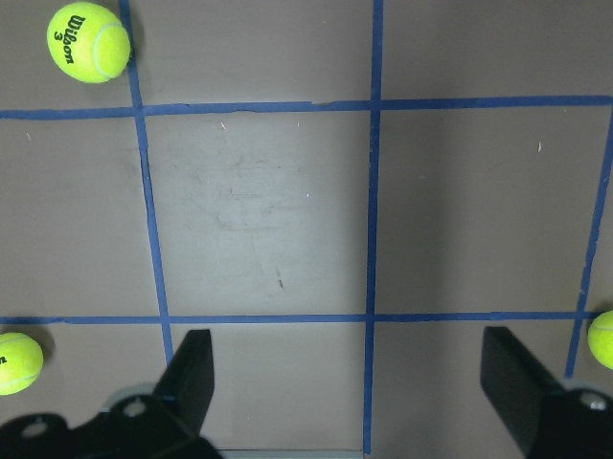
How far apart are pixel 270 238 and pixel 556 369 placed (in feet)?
1.24

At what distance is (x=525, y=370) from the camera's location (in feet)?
0.38

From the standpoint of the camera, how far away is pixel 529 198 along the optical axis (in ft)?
1.56

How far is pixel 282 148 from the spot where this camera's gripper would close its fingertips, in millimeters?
331

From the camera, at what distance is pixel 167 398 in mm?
108

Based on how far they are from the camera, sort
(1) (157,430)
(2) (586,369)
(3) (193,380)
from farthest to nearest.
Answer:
(2) (586,369)
(3) (193,380)
(1) (157,430)

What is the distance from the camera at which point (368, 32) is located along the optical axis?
0.43 m

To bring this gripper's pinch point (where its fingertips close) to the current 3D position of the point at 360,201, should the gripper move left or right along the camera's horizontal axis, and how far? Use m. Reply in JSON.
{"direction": "right", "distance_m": 0.038}

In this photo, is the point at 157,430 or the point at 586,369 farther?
the point at 586,369

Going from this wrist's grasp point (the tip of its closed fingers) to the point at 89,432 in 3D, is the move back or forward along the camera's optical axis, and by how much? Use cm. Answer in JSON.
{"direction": "back", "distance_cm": 6.0}

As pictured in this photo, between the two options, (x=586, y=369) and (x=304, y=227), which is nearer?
(x=304, y=227)

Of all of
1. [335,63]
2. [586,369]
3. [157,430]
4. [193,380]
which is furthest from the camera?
[586,369]

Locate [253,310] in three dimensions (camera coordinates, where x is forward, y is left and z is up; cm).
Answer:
(52.2, 7.1, -9.6)

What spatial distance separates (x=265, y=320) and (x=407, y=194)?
218mm

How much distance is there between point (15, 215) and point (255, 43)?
0.32 metres

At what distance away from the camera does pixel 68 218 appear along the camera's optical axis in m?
0.49

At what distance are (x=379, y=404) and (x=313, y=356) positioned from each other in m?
0.11

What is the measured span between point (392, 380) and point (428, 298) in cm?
11.6

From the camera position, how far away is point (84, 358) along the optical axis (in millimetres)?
546

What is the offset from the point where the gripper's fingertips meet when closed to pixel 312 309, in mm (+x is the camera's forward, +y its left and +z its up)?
(361, 14, -56)

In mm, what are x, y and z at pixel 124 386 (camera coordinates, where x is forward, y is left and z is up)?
(557, 237, -198)

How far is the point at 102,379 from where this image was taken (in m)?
0.55

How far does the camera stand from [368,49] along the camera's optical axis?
434 mm

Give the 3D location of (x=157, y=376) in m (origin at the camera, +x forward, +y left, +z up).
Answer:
(0.552, 0.193, -0.183)

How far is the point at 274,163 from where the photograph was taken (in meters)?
0.47

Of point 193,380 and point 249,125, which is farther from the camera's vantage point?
point 249,125

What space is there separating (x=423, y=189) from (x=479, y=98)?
0.344 ft
